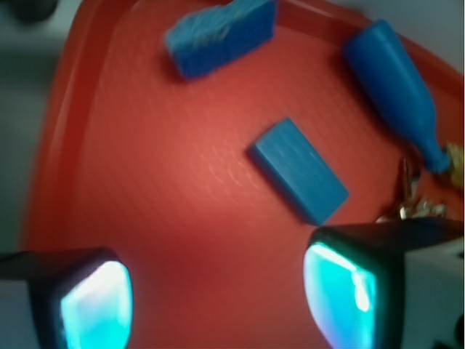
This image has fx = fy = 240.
**Where along the depth axis is the blue plastic bottle, counting from the camera?
(A) 5.8 inches (B) 2.8 inches**
(A)

**How wide should I open the fingers to get around the blue block?
(A) 1.2 inches (B) 2.0 inches (C) 3.2 inches (D) 5.0 inches**
(A)

**What's the minimum gripper opening that fits around the blue plastic bottle?
(A) 8.4 inches (B) 2.5 inches (C) 1.4 inches (D) 4.6 inches**
(C)

**What distance separates the sponge seen at (221, 35) from the blue block seen at (299, 169)?
(A) 3.4 inches (B) 2.4 inches**
(A)

